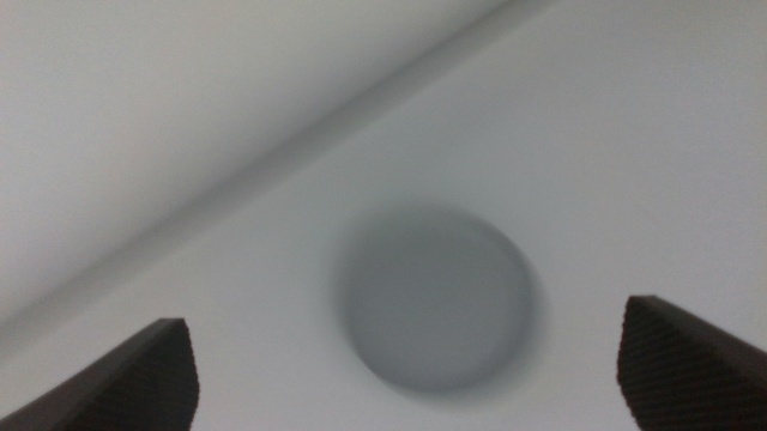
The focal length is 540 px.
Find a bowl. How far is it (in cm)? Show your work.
Pixel: (434, 297)
Opposite edges: (340, 298), (537, 298)
Apparent size = 537 − 340 = 197 px
True size ≈ 19.2 cm
Depth = focal length × true size ÷ apparent size = 540 × 19.2 ÷ 197 = 52.6 cm
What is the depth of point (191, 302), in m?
0.549
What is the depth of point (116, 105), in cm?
48.5
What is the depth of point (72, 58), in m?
0.436
